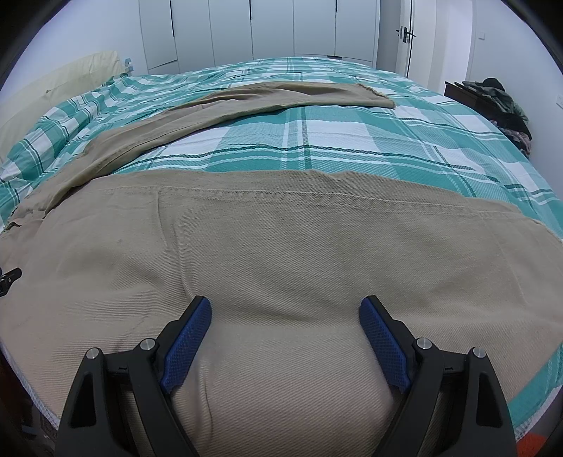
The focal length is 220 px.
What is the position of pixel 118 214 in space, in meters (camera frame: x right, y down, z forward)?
(-0.143, -0.023, 0.144)

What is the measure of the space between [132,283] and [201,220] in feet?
0.199

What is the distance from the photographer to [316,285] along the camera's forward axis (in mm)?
104

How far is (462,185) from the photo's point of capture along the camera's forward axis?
0.160 metres

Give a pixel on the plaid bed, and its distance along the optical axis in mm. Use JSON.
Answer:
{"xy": [352, 141], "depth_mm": 212}

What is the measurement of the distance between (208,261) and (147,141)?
233 mm

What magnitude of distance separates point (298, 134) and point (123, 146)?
24.7cm

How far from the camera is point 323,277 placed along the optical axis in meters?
0.107

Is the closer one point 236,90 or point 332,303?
point 332,303

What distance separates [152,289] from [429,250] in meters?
0.166

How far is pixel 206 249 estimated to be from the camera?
11.9 cm

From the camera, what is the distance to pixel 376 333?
80 millimetres

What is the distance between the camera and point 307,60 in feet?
3.158

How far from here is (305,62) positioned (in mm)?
867

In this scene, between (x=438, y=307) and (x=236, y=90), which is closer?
(x=438, y=307)

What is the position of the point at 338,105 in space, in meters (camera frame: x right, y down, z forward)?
(0.089, -0.225, 0.301)

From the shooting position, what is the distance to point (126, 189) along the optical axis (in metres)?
0.167
